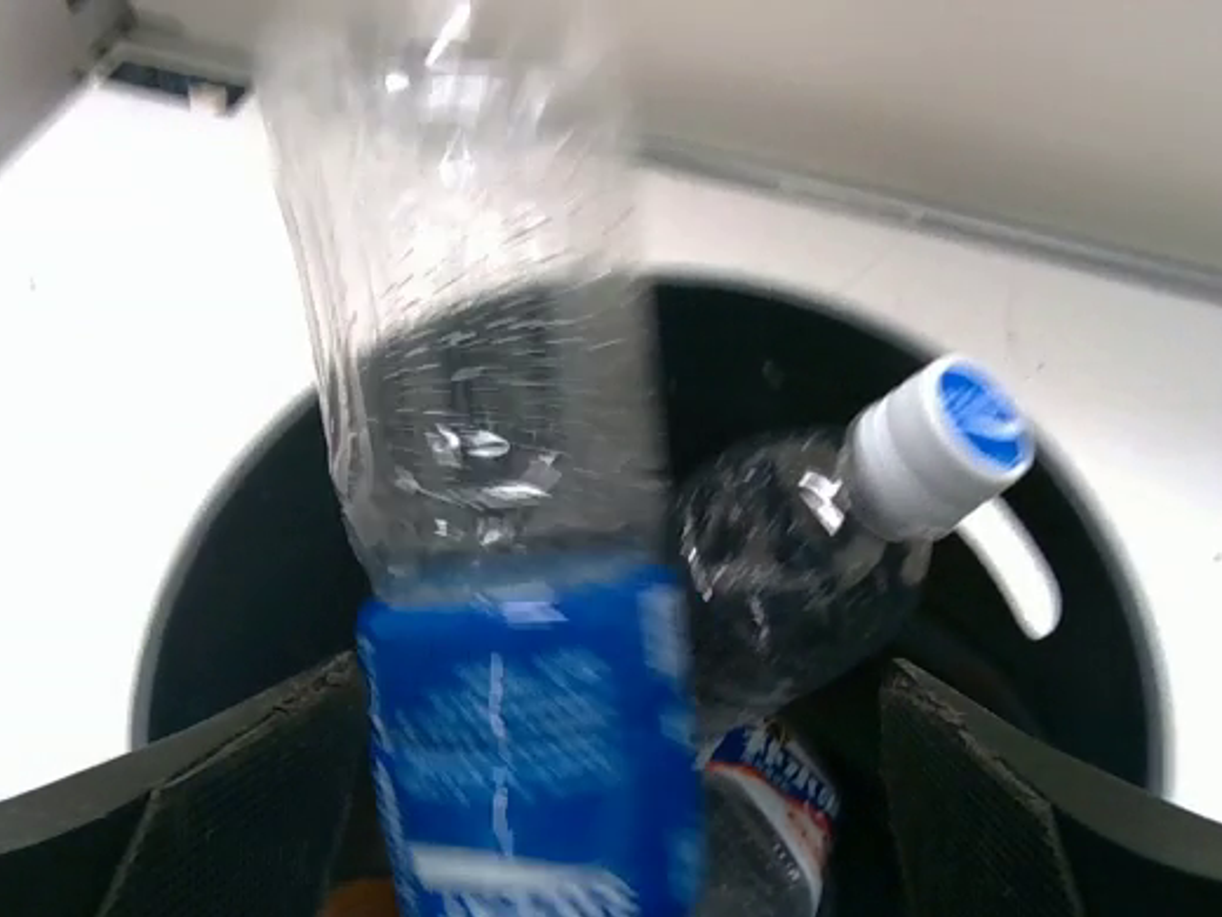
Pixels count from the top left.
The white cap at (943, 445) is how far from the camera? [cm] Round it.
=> Approximately 18 centimeters
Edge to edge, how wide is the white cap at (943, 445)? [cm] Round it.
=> Approximately 4 centimeters
